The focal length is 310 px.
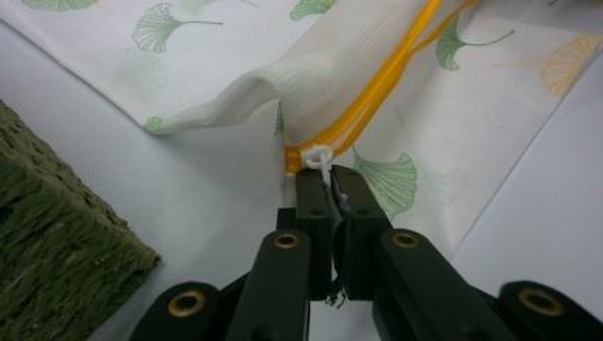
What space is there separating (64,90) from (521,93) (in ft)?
0.923

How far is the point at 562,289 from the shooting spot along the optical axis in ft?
0.420

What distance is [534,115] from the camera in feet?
0.571

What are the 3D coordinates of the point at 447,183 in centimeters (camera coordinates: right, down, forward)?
(7.2, 0.7, 15.3)

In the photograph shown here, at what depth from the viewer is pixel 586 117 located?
173 mm

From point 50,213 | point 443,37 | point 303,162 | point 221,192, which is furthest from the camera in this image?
point 443,37

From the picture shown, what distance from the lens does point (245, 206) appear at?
15.0 centimetres

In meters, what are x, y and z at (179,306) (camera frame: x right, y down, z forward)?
(-0.022, 0.025, 0.056)

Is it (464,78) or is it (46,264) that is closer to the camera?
(46,264)

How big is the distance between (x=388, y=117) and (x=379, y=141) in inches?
0.72

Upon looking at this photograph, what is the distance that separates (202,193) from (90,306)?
0.064 m

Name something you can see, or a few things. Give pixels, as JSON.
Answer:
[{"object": "yellow zipper", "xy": [384, 80]}]

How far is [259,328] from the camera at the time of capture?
0.156ft

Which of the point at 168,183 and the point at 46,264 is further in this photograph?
the point at 168,183

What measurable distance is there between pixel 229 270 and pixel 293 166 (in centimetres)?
5.9

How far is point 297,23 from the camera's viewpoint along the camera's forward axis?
0.224 metres

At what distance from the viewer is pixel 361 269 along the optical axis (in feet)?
0.252

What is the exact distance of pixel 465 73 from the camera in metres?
0.193
